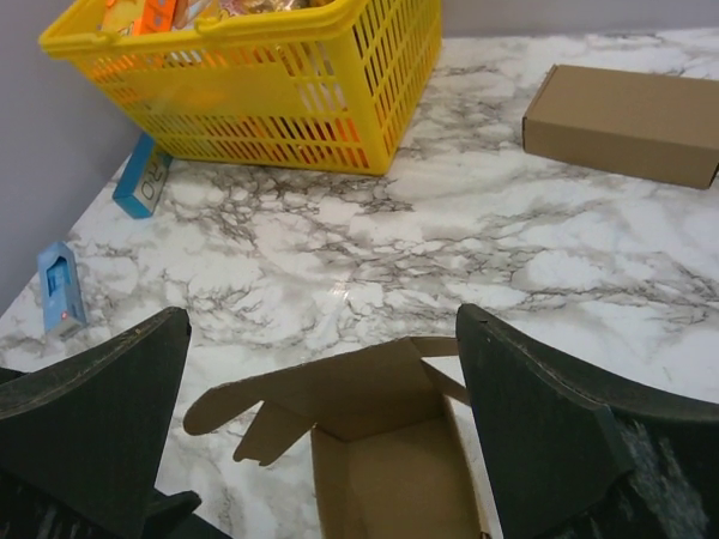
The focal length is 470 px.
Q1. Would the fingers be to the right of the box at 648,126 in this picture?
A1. no

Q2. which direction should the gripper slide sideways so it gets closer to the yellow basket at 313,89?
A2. left

